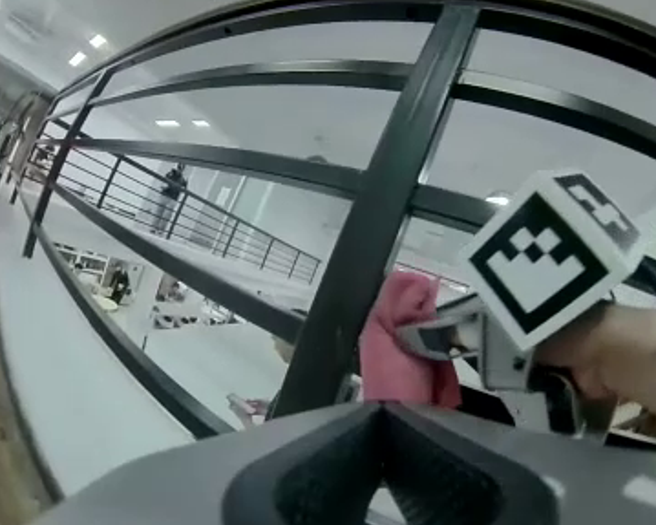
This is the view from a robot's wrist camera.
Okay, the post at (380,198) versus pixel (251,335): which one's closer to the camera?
The post at (380,198).
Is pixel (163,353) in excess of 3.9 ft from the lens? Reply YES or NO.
YES.
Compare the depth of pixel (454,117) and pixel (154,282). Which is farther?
Pixel (154,282).
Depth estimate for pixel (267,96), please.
13.4 ft.
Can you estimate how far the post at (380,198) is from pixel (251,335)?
6.2 ft.
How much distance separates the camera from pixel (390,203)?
0.8 ft.
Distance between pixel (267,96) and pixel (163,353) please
12.7 ft.
